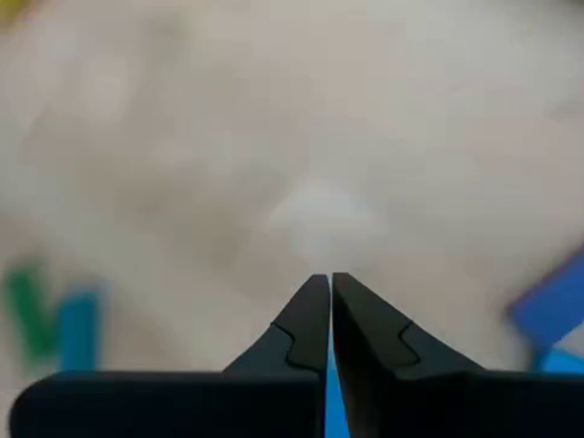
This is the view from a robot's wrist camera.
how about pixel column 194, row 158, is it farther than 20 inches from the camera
No
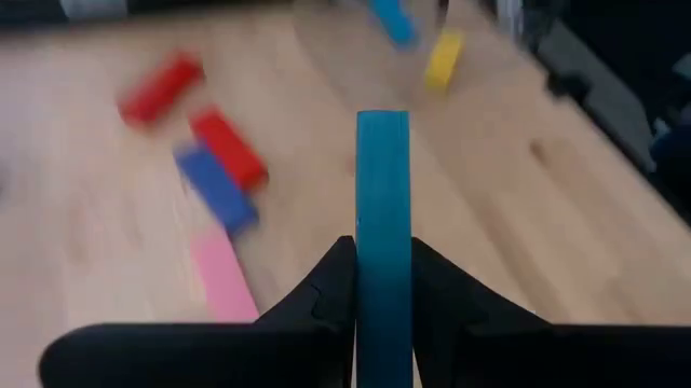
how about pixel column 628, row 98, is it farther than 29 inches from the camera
Yes
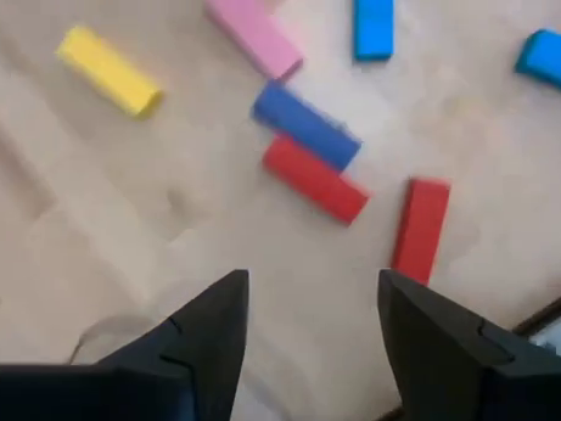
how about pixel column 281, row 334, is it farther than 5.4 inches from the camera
Yes
